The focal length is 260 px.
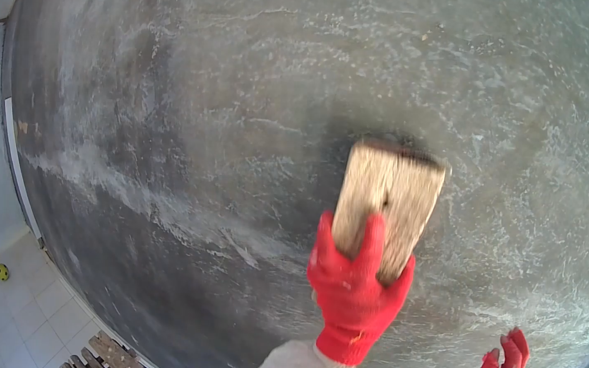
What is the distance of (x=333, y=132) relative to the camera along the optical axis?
0.889 ft

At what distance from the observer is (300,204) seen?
1.047 ft

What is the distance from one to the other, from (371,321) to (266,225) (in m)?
0.191

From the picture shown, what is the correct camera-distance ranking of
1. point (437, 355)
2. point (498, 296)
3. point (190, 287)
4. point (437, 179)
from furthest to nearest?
point (190, 287) → point (437, 355) → point (498, 296) → point (437, 179)

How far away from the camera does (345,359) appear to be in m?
0.233

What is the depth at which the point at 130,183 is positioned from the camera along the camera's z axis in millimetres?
444

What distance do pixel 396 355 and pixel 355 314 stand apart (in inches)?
9.71

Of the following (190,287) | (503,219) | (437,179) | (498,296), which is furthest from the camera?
(190,287)

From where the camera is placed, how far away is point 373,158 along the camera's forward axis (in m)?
0.220

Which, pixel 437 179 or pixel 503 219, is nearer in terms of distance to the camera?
pixel 437 179

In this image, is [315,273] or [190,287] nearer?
[315,273]

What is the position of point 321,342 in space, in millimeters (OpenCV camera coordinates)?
(32, 189, 260)

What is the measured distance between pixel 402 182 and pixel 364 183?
1.43 inches

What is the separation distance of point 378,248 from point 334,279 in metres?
0.058

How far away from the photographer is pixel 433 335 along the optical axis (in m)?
0.319

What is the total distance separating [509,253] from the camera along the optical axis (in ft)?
0.761

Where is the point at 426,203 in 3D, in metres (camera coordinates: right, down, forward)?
(0.124, 0.016, 0.215)

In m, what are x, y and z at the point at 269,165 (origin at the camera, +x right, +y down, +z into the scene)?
(-0.030, -0.023, 0.314)

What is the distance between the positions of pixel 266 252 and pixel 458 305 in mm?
307

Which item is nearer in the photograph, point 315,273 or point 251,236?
point 315,273

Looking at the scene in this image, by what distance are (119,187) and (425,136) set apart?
0.575 meters

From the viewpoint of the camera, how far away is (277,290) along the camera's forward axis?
1.294 feet

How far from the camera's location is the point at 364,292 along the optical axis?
0.240m
